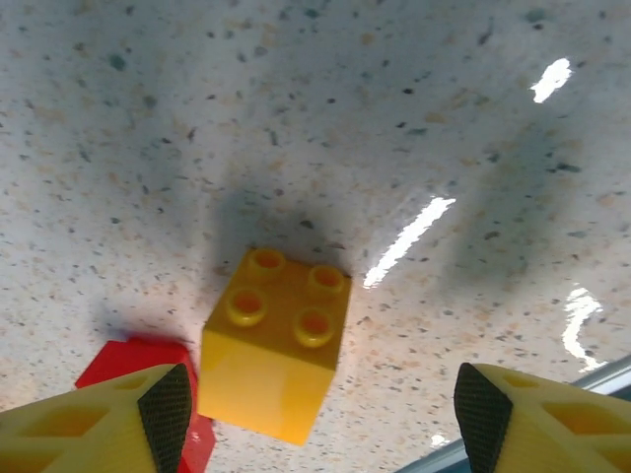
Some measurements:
> Would point (198, 168) be more than 73 mm from the camera in this shot?
Yes
> What distance separates point (201, 387) from the camera? No need to be exact.
Estimated at 99 mm.
> Depth estimate for point (206, 194), please. No need to be exact.
102 mm, roughly.
> How far does point (198, 168) sit from point (185, 18)? No need to be exact.
Roughly 34 mm.
> What distance is point (152, 90) from the camera at? No need to be exact.
Its depth is about 88 mm.
